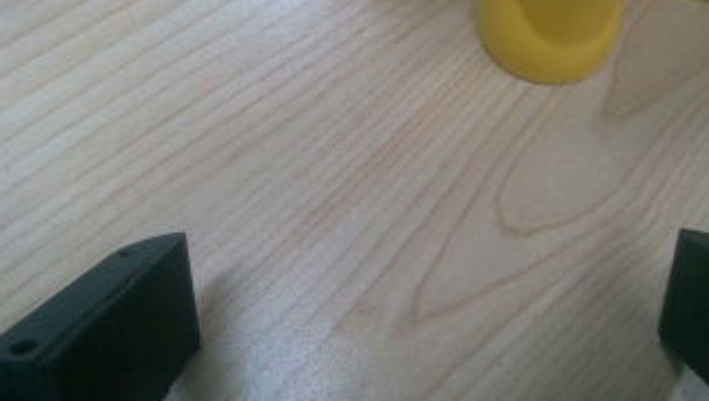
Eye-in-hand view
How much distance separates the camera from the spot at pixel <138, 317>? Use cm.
Roughly 6.9 centimetres from the viewpoint.
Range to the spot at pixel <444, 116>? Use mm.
Approximately 121 millimetres.
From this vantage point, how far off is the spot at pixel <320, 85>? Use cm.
Estimated at 12.8 centimetres.
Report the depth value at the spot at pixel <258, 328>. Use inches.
Looks like 3.9 inches.
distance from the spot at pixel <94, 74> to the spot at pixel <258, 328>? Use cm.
Estimated: 8.5 centimetres.
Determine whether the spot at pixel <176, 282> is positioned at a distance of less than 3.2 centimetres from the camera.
No.
